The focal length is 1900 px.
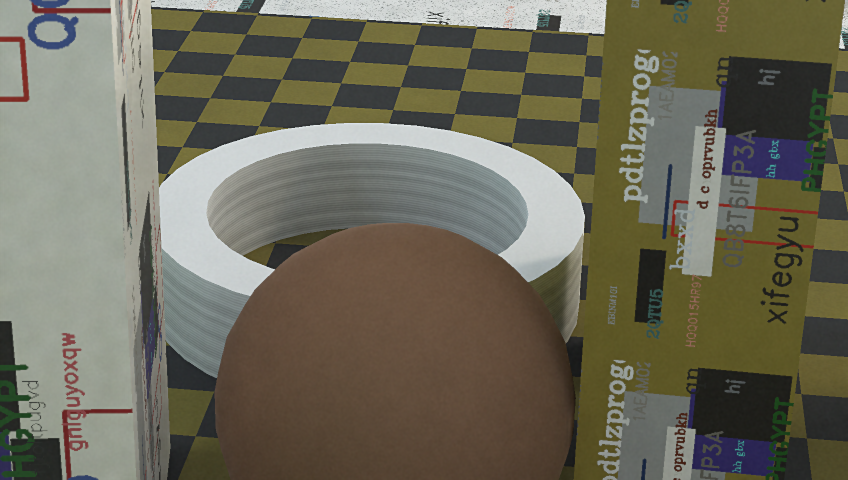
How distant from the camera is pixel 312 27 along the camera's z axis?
0.627 metres

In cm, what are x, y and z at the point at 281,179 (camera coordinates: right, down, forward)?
(-3.6, -1.5, 48.0)

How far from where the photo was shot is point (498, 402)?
32.5cm

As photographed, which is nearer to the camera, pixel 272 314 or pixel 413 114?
pixel 272 314

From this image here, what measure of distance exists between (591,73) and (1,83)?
0.334 metres

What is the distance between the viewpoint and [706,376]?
0.334 metres

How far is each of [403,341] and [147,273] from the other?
0.051 metres

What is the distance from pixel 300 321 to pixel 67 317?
4.4cm

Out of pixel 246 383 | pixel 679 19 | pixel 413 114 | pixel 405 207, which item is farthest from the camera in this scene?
pixel 413 114

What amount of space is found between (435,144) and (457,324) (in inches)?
6.40

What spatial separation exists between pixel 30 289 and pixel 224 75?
294 millimetres

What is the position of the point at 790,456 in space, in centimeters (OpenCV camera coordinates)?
(7.7, 4.6, 40.1)

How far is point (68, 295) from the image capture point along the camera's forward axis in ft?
0.984

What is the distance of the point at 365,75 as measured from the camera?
590 millimetres

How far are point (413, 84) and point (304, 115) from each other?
0.041 metres

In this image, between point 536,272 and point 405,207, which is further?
point 405,207

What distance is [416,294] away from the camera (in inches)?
12.89

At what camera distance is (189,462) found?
394 mm

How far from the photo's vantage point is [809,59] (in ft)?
1.004

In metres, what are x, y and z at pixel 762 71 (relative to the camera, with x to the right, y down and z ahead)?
(0.055, -0.027, 0.308)

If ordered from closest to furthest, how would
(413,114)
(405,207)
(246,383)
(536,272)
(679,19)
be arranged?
(679,19)
(246,383)
(536,272)
(405,207)
(413,114)

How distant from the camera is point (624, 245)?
1.068 feet

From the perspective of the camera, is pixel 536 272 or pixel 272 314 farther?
pixel 536 272
